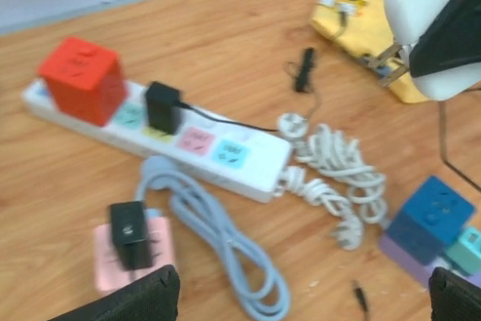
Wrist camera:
Input: If pixel rows were numbered from the bottom of the photo upward, which of the orange cube at pixel (x=79, y=70) or the black rectangular plug adapter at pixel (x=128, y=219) would sit on a lower-numbered row? Return JSON.
Output: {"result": "the black rectangular plug adapter"}
Input: Were the photo printed and hung upside down on a wall, which of the orange cube at pixel (x=79, y=70) or the black rectangular plug adapter would be seen nearer the ceiling? Return JSON.
Output: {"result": "the black rectangular plug adapter"}
